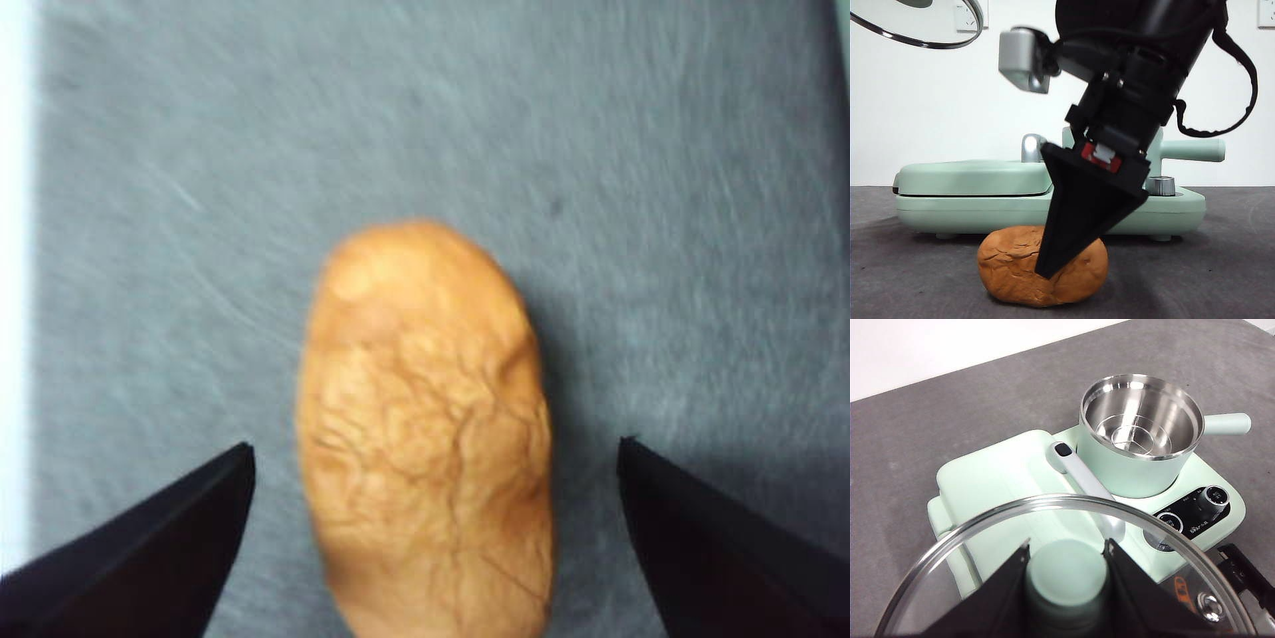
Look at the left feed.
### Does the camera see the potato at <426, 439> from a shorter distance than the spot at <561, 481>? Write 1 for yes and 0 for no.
1

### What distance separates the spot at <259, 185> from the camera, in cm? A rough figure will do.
17

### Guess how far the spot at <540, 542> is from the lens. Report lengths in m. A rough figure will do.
0.11

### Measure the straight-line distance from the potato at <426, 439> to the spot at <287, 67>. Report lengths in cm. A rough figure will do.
12

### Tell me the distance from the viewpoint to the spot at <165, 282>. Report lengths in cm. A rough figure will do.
16

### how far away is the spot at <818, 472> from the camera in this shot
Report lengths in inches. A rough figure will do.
6

